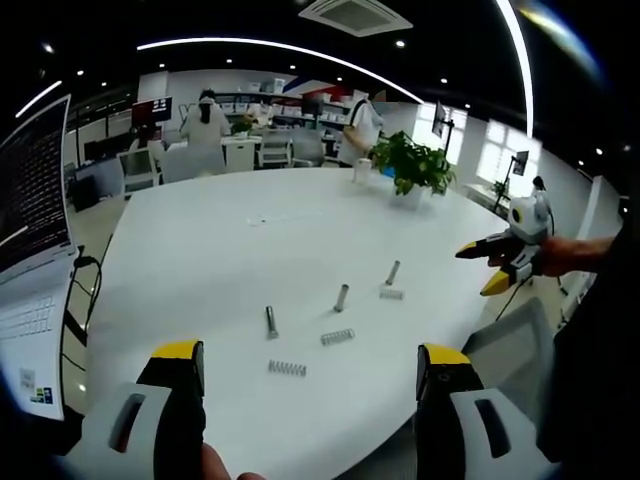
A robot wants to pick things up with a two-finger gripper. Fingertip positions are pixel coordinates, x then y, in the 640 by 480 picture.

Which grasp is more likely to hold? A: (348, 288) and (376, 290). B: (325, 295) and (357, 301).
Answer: B

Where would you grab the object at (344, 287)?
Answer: [[325, 299], [357, 298]]

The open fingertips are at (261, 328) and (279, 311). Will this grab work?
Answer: No

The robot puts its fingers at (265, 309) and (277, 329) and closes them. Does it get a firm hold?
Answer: No

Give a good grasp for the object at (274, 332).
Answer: [[267, 301], [276, 344]]

